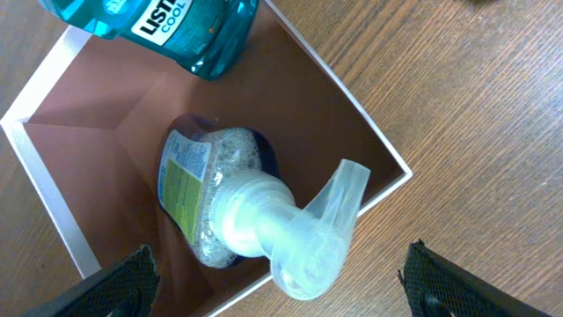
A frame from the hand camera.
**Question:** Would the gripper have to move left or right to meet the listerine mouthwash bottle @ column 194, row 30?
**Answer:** left

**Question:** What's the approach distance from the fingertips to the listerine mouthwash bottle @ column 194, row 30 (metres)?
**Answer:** 0.130m

